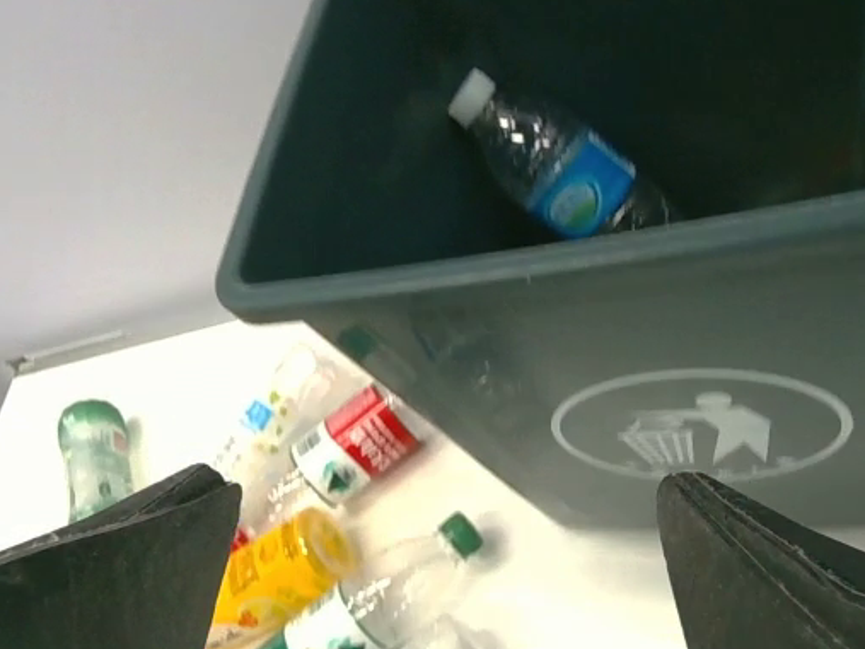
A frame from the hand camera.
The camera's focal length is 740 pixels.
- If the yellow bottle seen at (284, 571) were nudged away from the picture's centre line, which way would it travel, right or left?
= left
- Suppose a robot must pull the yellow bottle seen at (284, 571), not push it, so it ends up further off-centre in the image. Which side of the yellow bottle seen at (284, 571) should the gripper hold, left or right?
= left
